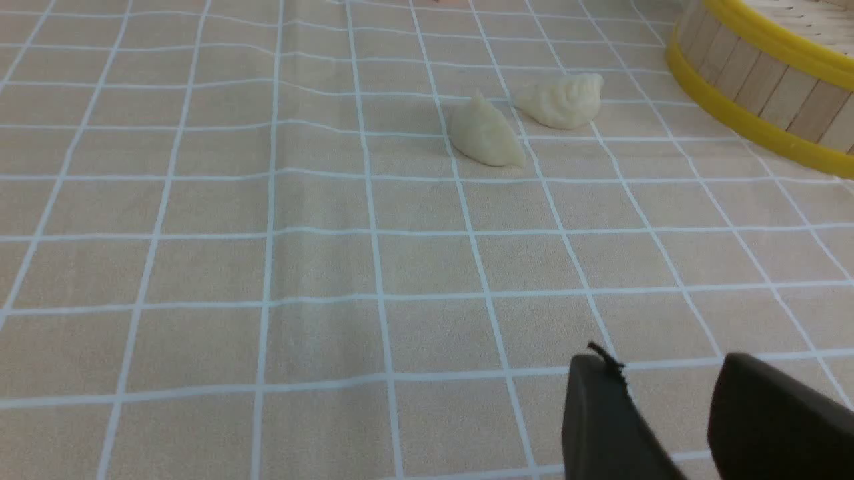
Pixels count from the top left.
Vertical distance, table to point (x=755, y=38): 2.2 inches
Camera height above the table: 8.0 inches
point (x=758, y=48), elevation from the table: 2.0 inches
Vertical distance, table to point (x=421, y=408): 0.0 inches
